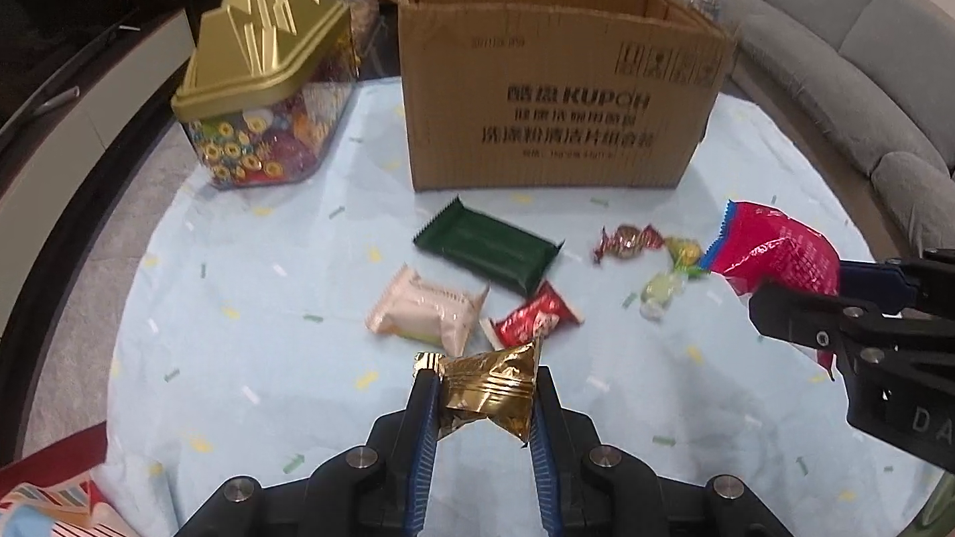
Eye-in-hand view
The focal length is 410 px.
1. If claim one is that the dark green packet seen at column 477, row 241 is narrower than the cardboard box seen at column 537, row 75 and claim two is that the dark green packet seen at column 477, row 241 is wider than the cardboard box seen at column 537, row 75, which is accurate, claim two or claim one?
claim one
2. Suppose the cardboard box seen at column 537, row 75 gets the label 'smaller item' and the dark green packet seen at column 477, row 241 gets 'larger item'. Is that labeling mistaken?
yes
